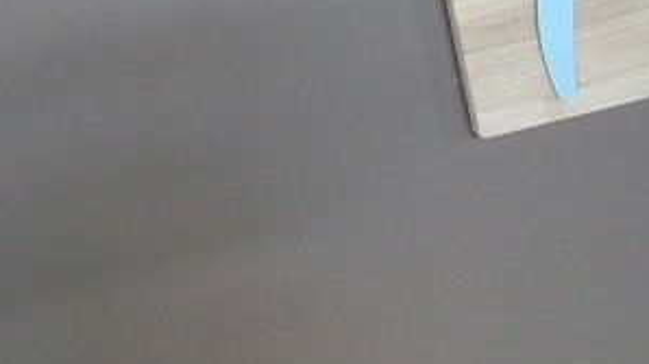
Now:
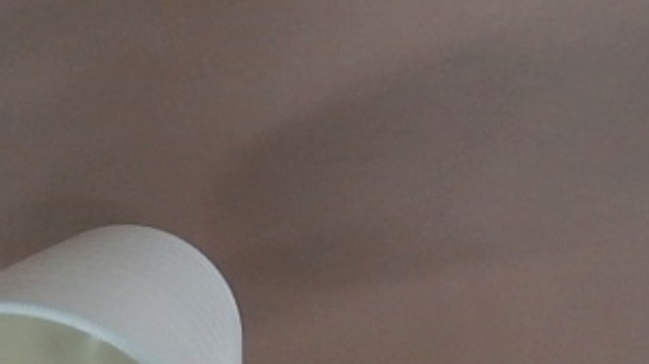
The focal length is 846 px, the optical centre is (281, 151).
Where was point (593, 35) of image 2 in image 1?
[179, 111]
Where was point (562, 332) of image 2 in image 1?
[176, 267]
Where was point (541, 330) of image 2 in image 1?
[164, 265]
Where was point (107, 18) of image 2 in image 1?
out of view
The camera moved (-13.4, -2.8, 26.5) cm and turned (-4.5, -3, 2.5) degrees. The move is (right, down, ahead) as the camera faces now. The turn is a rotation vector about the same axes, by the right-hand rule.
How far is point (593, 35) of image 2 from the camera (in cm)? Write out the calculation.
Match in image 1: (179, 111)
Lens distortion: small
With the camera's turn undone = (179, 111) rotated by (4.5, 3, -2.5) degrees = (220, 48)
Shift in x = 220 - 593 = -373 px
Pixels from centre = 220 - 281 = -61 px
Depth = (focal length * move right - pixels from centre * move ahead) / shift = (846 * (-13.4) - (-61) * 26.5) / (-373) = (-11336.4 - (-1616.5)) / (-373) = -9719.9 / (-373) = 26.1 cm
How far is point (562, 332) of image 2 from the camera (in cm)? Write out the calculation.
Match in image 1: (176, 267)
Lens distortion: small
With the camera's turn undone = (176, 267) rotated by (4.5, 3, -2.5) degrees = (225, 203)
Shift in x = 225 - 562 = -337 px
Pixels from centre = 225 - 281 = -56 px
Depth = (focal length * move right - pixels from centre * move ahead) / shift = (846 * (-13.4) - (-56) * 26.5) / (-337) = (-11336.4 - (-1484)) / (-337) = -9852.4 / (-337) = 29.2 cm
